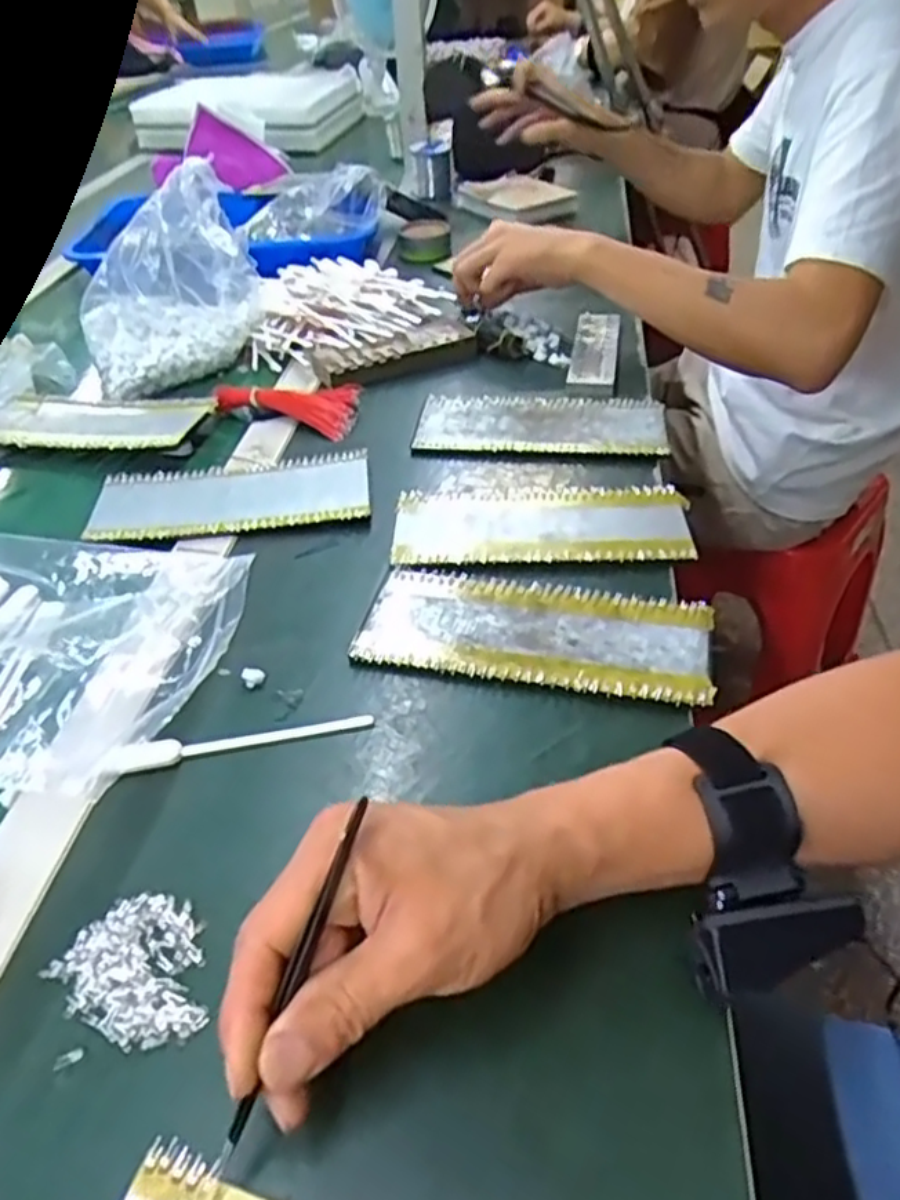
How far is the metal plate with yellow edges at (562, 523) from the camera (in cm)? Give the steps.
Endpoints: (394, 528), (687, 524)
True size: about 20.5 cm
Size in the image = sqrt((687 - 394)^2 + (528 - 524)^2) = 293 px
Focal length: about 830 px
Distance = focal length * true size / size in the image = 830 * 20.5 / 293 = 58.1 cm
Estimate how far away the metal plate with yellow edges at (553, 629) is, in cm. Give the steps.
Endpoints: (366, 612), (709, 660)
True size: about 20.7 cm
Size in the image = sqrt((709 - 366)^2 + (660 - 612)^2) = 346 px
Distance = focal length * true size / size in the image = 830 * 20.7 / 346 = 49.7 cm
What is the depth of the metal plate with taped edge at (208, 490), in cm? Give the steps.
Endpoints: (90, 515), (368, 486)
True size: about 21.0 cm
Size in the image = sqrt((368 - 90)^2 + (515 - 486)^2) = 280 px
Distance = focal length * true size / size in the image = 830 * 21.0 / 280 = 62.2 cm
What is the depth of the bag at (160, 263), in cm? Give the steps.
Endpoints: (158, 188), (224, 370)
True size: about 17.9 cm
Size in the image = sqrt((224 - 158)^2 + (370 - 188)^2) = 194 px
Distance = focal length * true size / size in the image = 830 * 17.9 / 194 = 76.6 cm
